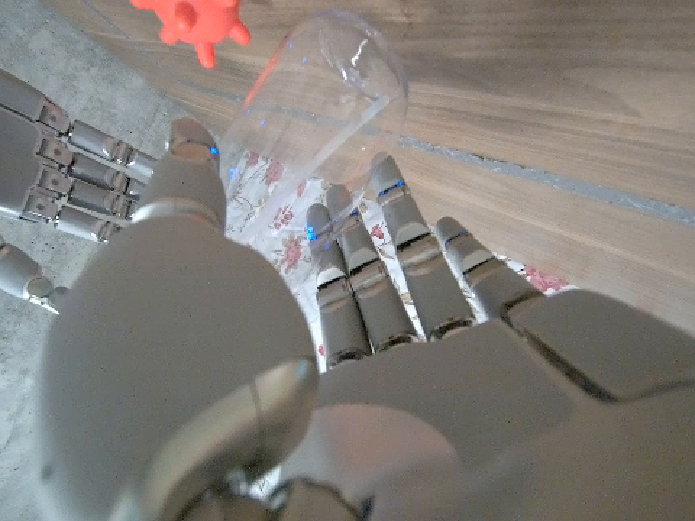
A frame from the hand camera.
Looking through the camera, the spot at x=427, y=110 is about 23.3 cm away.
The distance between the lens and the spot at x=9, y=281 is 19.7 cm.
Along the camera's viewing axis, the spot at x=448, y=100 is 21.1 cm out.
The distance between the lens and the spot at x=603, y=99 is 15.4 cm.
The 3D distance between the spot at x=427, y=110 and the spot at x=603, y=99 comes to 10.4 cm.
